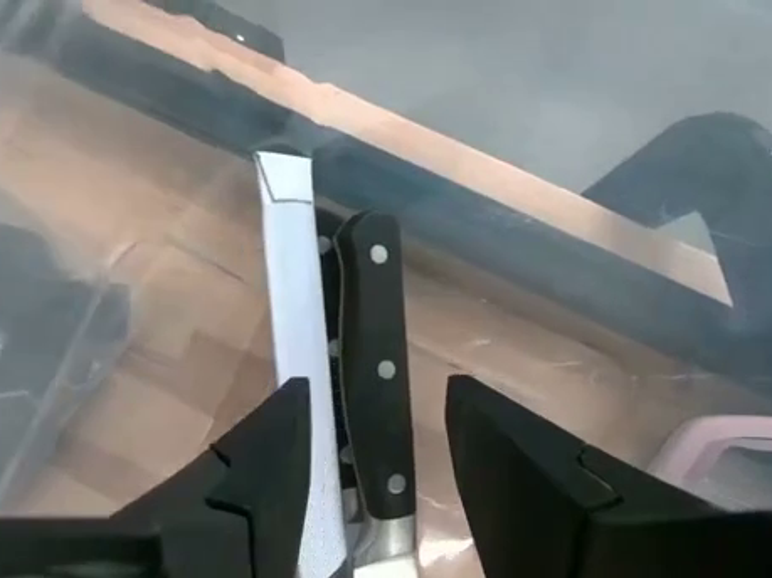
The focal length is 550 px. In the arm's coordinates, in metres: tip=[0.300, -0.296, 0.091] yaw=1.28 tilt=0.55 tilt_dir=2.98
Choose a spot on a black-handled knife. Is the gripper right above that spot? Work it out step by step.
Black-handled knife: at (374, 363)
Going straight down, the gripper lands at: (383, 398)
Gap right in the picture ≈ -0.003 m
Gap up in the picture ≈ 0.011 m
Picture right, in the arm's axes = (cos(yaw), sin(yaw)) = (cos(1.28), sin(1.28)) = (0.287, 0.958)
Picture up, in the arm's axes = (-sin(yaw), cos(yaw)) = (-0.958, 0.287)
Move = gap right × picture right + gap up × picture up = -0.003 × (0.287, 0.958) + 0.011 × (-0.958, 0.287) = (-0.011, 0.000) m
Target = tip + move = (0.300, -0.296) + (-0.011, 0.000) = (0.289, -0.296) m
Length of the move = √((-0.011)² + 0.000²) = 0.011 m
Lined up (within 0.02 m)? 0.011 < 0.02, so yes
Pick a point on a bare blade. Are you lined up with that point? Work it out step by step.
Bare blade: at (288, 320)
Going straight down, the gripper lands at: (383, 398)
Gap right in the picture ≈ -0.026 m
Gap up in the picture ≈ 0.020 m
Picture right, in the arm's axes = (cos(yaw), sin(yaw)) = (cos(1.28), sin(1.28)) = (0.287, 0.958)
Picture up, in the arm's axes = (-sin(yaw), cos(yaw)) = (-0.958, 0.287)
Move = gap right × picture right + gap up × picture up = -0.026 × (0.287, 0.958) + 0.020 × (-0.958, 0.287) = (-0.027, -0.019) m
Target = tip + move = (0.300, -0.296) + (-0.027, -0.019) = (0.273, -0.315) m
Length of the move = √((-0.027)² + (-0.019)²) = 0.033 m
Lined up (within 0.02 m)? 0.033 ≥ 0.02, so no
